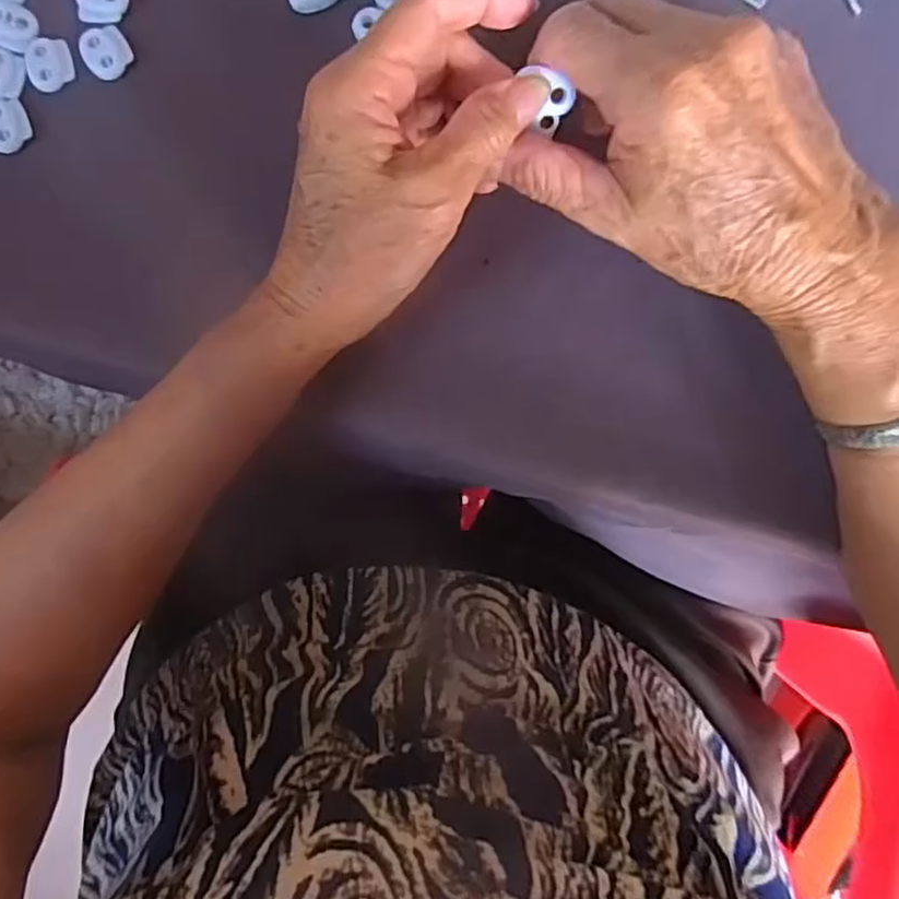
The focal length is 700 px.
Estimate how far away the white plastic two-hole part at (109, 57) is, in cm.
29.9
